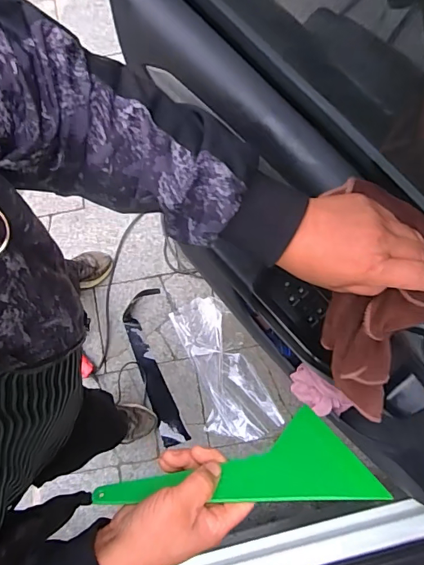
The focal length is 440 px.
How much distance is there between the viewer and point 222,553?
3.497 ft

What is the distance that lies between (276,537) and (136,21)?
113.3cm

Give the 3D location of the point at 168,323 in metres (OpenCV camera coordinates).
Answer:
(-0.158, 0.161, 1.536)

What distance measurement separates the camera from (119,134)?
36.1 cm

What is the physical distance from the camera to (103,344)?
1517mm

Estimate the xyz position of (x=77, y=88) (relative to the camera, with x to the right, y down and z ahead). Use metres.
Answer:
(-0.099, -0.136, 0.335)

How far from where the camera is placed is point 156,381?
1.481 meters

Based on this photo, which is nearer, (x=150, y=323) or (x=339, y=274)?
(x=339, y=274)

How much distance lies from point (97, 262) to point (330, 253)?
123.9 centimetres

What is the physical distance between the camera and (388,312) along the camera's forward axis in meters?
0.453

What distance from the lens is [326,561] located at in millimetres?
994

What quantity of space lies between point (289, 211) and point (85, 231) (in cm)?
136.5

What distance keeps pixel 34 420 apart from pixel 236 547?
940 mm

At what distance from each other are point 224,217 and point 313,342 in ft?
1.303

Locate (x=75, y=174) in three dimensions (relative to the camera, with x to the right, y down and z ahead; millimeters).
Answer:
(-118, -88, 389)

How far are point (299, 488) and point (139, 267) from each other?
1272mm

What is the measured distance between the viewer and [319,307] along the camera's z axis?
0.742 m

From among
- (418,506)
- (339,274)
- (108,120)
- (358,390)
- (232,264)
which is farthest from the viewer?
(418,506)

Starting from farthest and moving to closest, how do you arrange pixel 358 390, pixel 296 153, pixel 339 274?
pixel 358 390 → pixel 296 153 → pixel 339 274

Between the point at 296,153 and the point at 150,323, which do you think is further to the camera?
the point at 150,323

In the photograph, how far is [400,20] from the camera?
0.601 m

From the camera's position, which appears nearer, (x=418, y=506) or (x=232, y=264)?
(x=232, y=264)

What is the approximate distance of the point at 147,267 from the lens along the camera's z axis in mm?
1596
